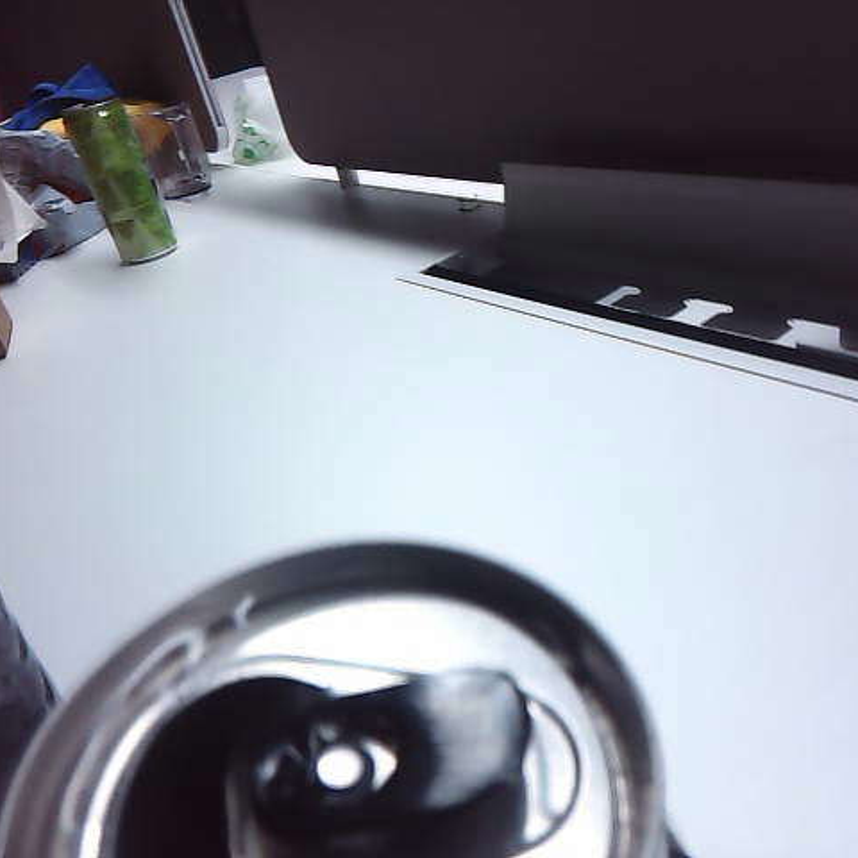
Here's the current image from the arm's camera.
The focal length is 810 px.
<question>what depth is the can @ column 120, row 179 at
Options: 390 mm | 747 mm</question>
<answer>747 mm</answer>
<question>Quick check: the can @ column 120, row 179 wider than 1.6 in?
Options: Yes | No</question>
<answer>Yes</answer>
